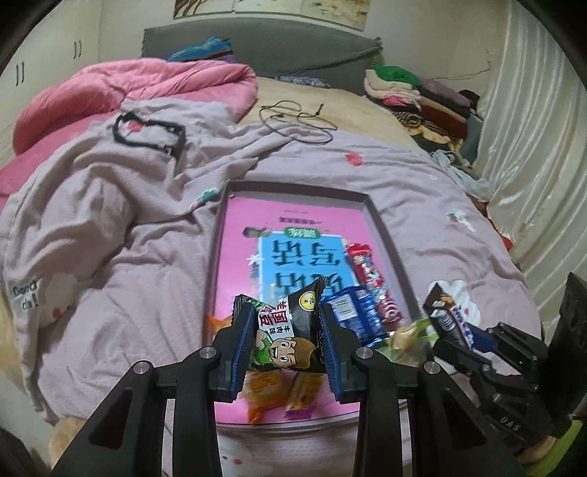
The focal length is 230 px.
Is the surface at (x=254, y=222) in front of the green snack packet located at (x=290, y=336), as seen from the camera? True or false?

False.

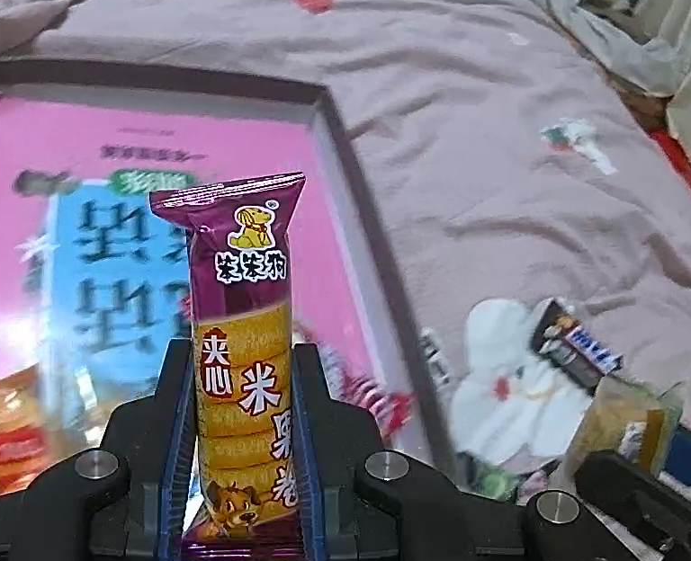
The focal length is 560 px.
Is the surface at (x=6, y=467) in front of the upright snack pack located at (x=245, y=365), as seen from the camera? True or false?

False.

